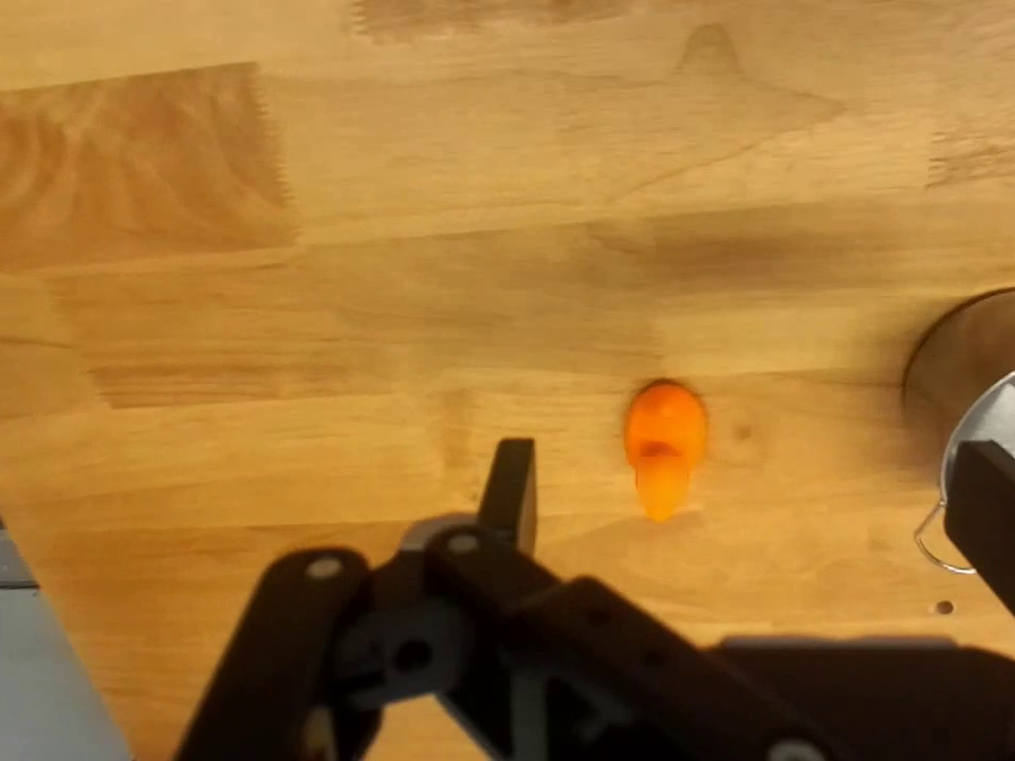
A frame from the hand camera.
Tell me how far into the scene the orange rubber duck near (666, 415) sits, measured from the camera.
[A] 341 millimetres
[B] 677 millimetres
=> A
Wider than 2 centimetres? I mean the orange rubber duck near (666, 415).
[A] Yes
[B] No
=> A
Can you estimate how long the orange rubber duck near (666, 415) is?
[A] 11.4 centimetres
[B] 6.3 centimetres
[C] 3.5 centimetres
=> B
